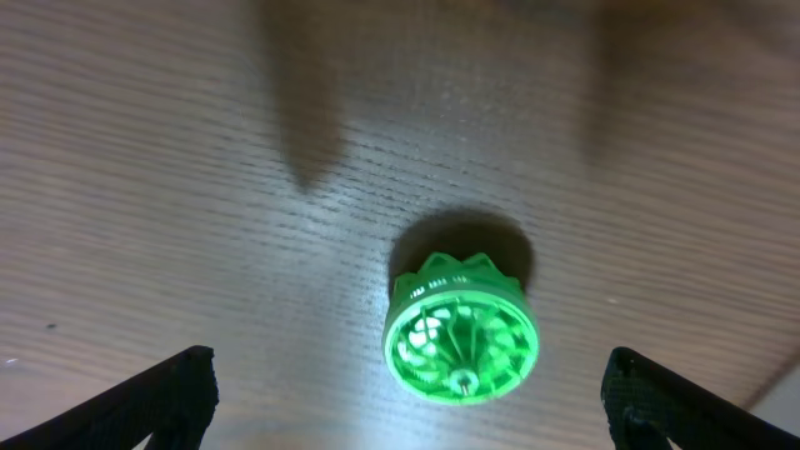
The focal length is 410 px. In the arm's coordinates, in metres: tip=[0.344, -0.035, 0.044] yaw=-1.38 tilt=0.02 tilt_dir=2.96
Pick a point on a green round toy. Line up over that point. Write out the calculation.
Green round toy: at (459, 330)
Going straight down, the gripper lands at: (401, 249)
Error right in the image ~ 0.019 m
Error up in the image ~ -0.014 m
Image right, in the arm's axes = (cos(yaw), sin(yaw)) = (cos(-1.38), sin(-1.38)) = (0.190, -0.982)
Image up, in the arm's axes = (-sin(yaw), cos(yaw)) = (0.982, 0.190)
Move = error right * image right + error up * image up = 0.019 * (0.190, -0.982) + (-0.014) * (0.982, 0.190) = (-0.010, -0.021) m
Target = tip + move = (0.344, -0.035) + (-0.010, -0.021) = (0.334, -0.056) m
Length of the move = sqrt((-0.010)**2 + (-0.021)**2) = 0.023 m
Already lined up (within 0.02 m)? 0.023 >= 0.02, so no
